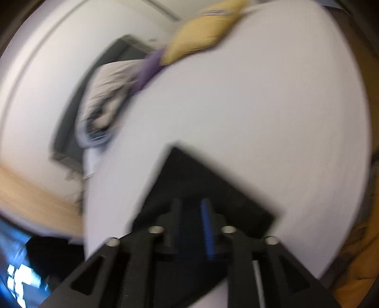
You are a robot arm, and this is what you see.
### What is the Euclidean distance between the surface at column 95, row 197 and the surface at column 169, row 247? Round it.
Roughly 86 cm.

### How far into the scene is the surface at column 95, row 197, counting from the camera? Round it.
Roughly 71 cm.

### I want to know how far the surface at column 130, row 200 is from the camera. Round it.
Roughly 33 cm.

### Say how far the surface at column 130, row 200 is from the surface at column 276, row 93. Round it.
Roughly 36 cm.

